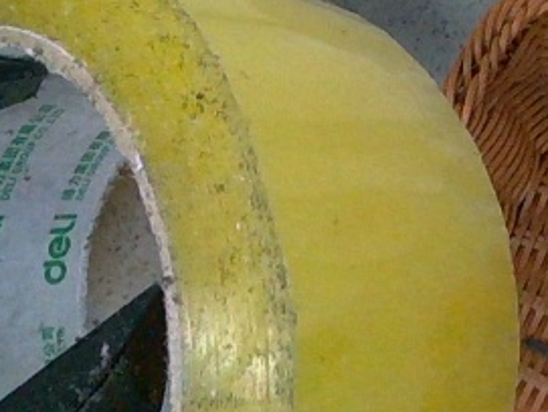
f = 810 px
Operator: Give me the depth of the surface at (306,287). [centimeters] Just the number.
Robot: 8.7
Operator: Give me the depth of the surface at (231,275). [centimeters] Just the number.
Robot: 8.8
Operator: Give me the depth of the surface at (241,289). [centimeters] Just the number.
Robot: 8.8
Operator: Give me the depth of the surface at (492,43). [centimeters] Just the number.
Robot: 26.0
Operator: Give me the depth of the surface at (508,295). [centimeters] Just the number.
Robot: 11.2
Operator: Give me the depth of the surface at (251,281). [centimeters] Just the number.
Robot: 8.7
